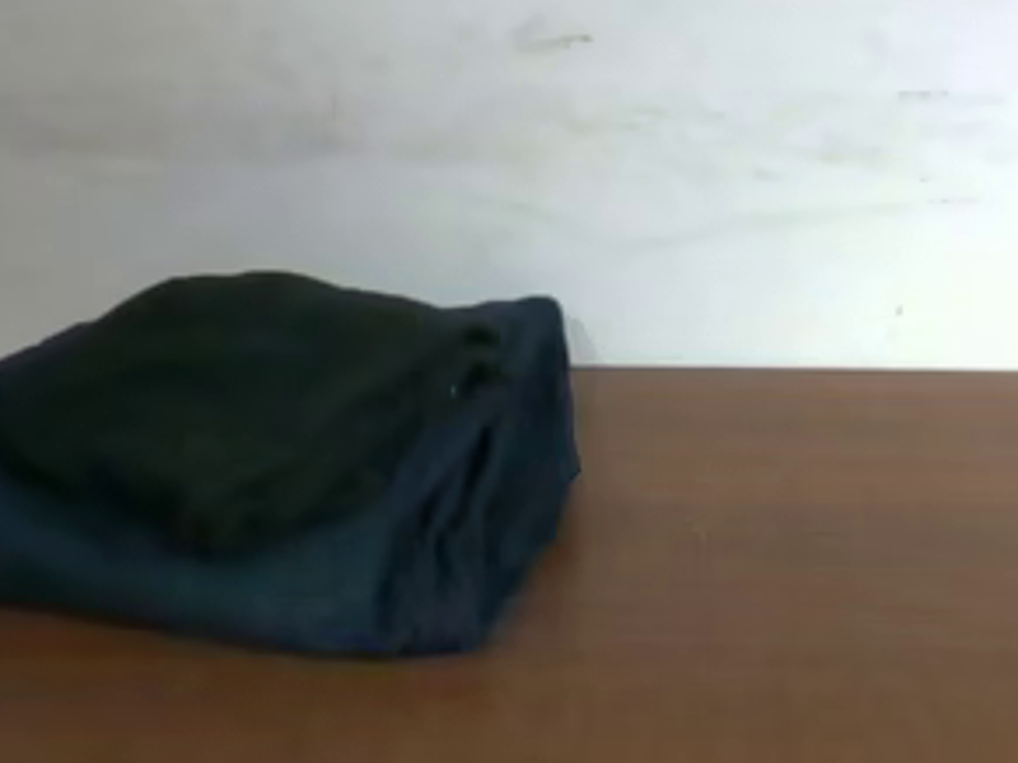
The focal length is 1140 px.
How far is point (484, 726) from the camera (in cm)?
37.2
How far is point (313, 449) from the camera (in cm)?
42.3
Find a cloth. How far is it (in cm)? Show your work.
Location: (229, 411)
Edges: (36, 479), (466, 321)
Size in pixels = √((466 − 36)² + (479 − 321)²) = 458 px
True size ≈ 18.3 cm
Distance from the camera = focal length × true size / size in pixels = 1140 × 18.3 / 458 = 45.6 cm
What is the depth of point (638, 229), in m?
0.594
